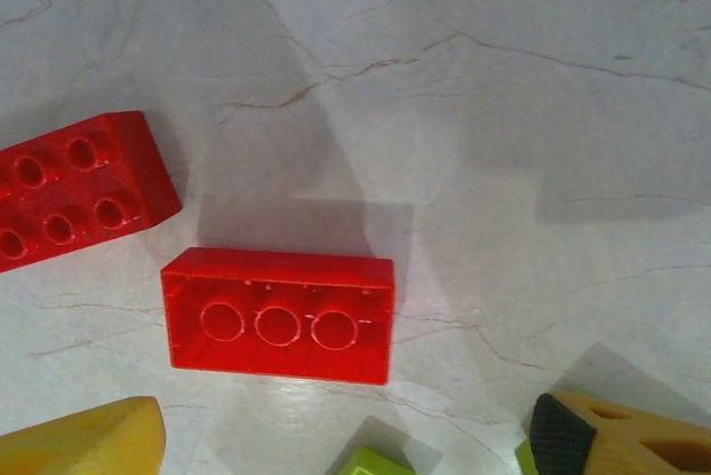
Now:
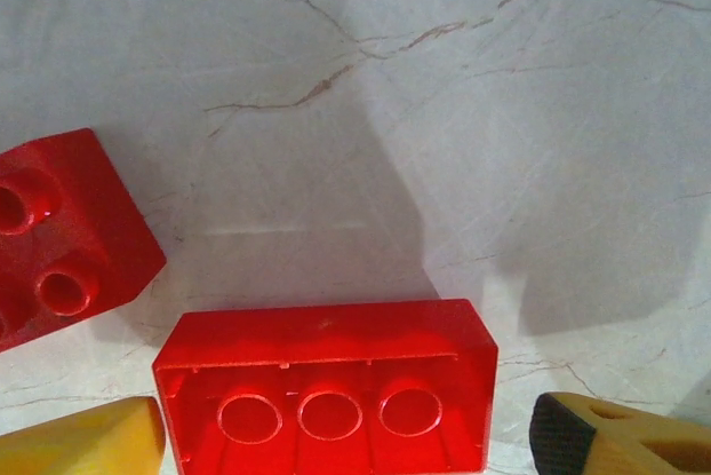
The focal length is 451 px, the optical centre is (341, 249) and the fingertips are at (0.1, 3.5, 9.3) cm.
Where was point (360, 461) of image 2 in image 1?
[297, 365]
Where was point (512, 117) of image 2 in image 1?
[432, 128]
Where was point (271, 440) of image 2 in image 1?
[236, 339]
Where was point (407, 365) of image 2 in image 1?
[334, 295]
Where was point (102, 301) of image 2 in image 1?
[135, 224]
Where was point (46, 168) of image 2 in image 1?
[110, 133]
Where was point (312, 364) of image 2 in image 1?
[266, 283]
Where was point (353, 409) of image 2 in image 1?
[294, 322]
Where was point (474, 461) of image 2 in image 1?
[381, 375]
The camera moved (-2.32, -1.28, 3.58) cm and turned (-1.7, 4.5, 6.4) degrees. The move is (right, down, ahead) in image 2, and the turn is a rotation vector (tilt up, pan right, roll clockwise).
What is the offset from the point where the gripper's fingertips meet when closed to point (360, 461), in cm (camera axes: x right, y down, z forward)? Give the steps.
In image 1: (297, 365)
Lens distortion: small
Without the rotation = (297, 365) rotated by (1.7, -4.5, -6.4) degrees = (274, 358)
Shift in y = 358 − 461 = -103 px
Pixels from centre = 358 − 249 = 109 px
Depth = (focal length × move down − pixels from centre × move ahead) ÷ shift = (451 × (-1.28) − 109 × 3.58) ÷ (-103) = (-577.28 − 390.22) ÷ (-103) = -967.5 ÷ (-103) = 9.4 cm
Right of the camera = (x − centre x) × depth ÷ focal length = (360 − 341) × 9.4 ÷ 451 = 0.4 cm
Down from the camera = (y − centre y) × depth ÷ focal length = (461 − 249) × 9.4 ÷ 451 = 4.4 cm
From the fingertips = (right, down, depth) − fingertips = (0.4, 4.4, 9.4) − (0.1, 3.5, 9.3) = (0.3, 0.9, 0.1) cm
Between the fingers? yes
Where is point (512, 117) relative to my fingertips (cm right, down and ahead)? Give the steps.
In image 1: (432, 128)
Lens distortion: small
Without the rotation = (432, 128) rotated by (1.7, -4.5, -6.4) degrees = (382, 108)
Shift in x = 382 − 512 = -130 px
Pixels from centre = 382 − 341 = 41 px
Depth = (focal length × move right − pixels from centre × move ahead) ÷ shift = (451 × (-2.32) − 41 × 3.58) ÷ (-130) = (-1046.32 − 146.78) ÷ (-130) = -1193.1 ÷ (-130) = 9.2 cm
Right of the camera = (x − centre x) × depth ÷ focal length = (512 − 341) × 9.2 ÷ 451 = 3.5 cm
Down from the camera = (y − centre y) × depth ÷ focal length = (117 − 249) × 9.2 ÷ 451 = -2.7 cm
From the fingertips = (right, down, depth) − fingertips = (3.5, -2.7, 9.2) − (0.1, 3.5, 9.3) = (3.4, -6.2, -0.1) cm
Between the fingers? no
